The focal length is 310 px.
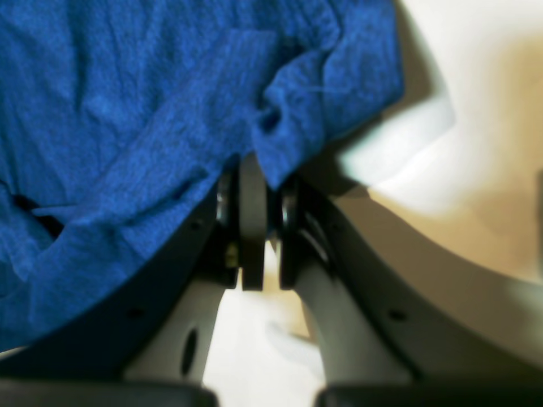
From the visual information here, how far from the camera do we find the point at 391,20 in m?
0.089

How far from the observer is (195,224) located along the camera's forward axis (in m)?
0.085

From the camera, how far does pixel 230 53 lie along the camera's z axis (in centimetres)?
10.3

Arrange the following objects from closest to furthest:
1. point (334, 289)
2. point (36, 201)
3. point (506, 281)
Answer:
point (334, 289)
point (506, 281)
point (36, 201)

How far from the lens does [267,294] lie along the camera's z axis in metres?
0.138

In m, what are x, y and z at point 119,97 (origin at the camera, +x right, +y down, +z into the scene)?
(-0.073, -0.051, 0.146)

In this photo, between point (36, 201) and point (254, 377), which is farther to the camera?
point (36, 201)

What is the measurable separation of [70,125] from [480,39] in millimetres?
191

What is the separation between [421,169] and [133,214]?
119mm

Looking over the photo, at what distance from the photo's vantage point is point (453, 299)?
0.102 m

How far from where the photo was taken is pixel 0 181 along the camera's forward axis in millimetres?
238

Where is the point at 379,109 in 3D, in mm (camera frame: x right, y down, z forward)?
(31, -27, 90)

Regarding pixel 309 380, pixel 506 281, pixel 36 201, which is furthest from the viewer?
pixel 36 201

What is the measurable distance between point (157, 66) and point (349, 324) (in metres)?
0.120

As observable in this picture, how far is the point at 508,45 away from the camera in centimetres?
8.1

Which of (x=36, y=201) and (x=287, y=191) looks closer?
(x=287, y=191)

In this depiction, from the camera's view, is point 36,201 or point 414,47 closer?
point 414,47

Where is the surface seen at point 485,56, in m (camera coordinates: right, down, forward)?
(0.058, -0.040, 0.084)

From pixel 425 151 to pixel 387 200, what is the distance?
0.020 meters

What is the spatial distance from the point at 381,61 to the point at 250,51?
0.134 feet

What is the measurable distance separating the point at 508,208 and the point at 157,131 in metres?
0.121

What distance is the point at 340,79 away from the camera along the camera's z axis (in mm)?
88

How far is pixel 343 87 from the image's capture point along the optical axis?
88mm
